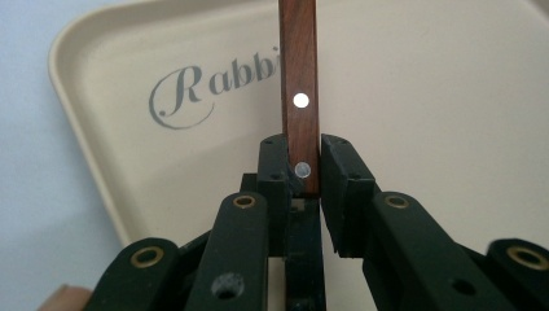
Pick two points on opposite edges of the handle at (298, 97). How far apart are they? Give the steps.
Physical size ≈ 1.2 cm
Opposite edges: (283, 98), (317, 97)
Size in the image = sqrt((317 - 283)^2 + (98 - 97)^2) = 34 px
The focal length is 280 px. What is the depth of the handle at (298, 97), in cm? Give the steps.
Distance = focal length * physical size / size in the image = 280 * 1.2 / 34 = 9.9 cm
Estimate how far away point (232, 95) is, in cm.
14.1
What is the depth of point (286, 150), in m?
0.093
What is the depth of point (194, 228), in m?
0.113
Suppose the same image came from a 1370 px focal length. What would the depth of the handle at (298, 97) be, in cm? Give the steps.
Distance = focal length * physical size / size in the image = 1370 * 1.2 / 34 = 48.4 cm
